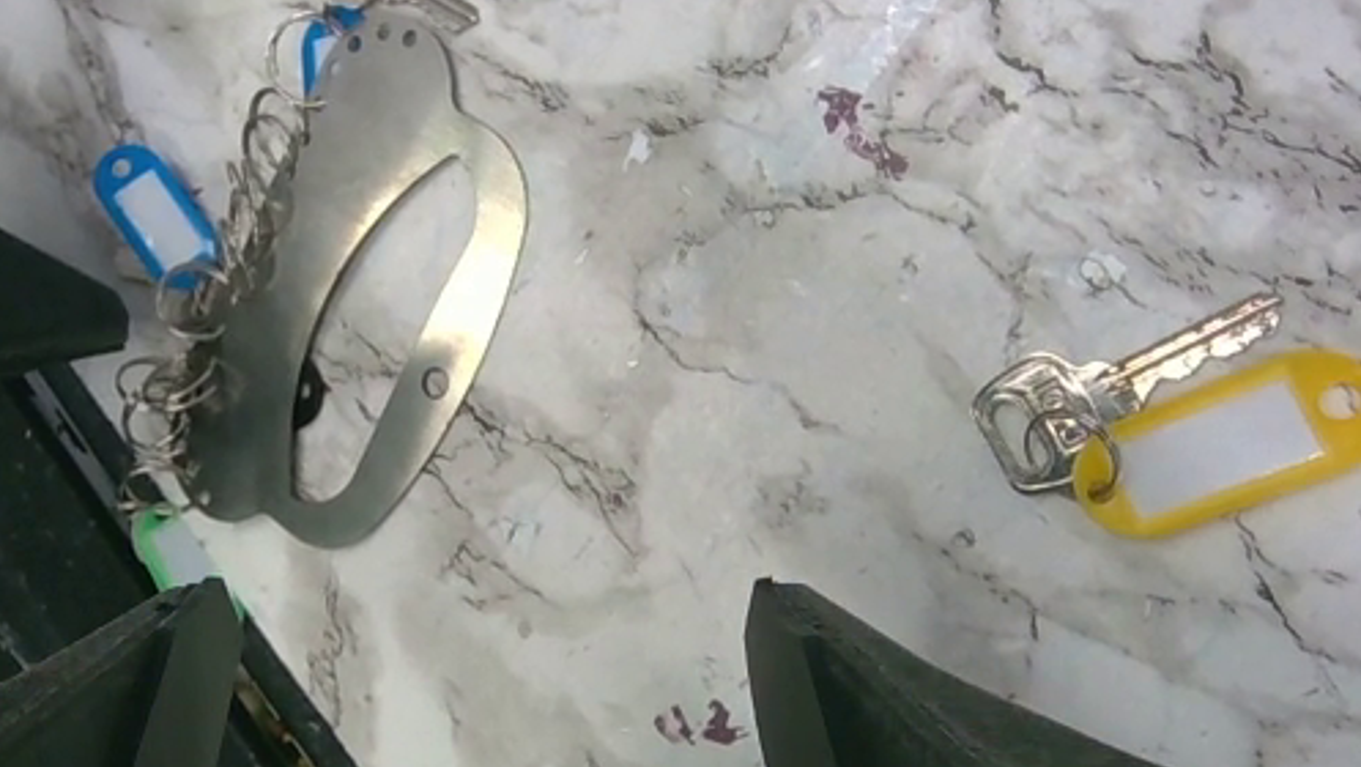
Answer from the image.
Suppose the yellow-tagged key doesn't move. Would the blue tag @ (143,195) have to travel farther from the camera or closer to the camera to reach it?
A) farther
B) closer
B
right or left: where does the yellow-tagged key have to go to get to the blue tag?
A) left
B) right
A
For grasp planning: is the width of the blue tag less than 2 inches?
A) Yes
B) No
A
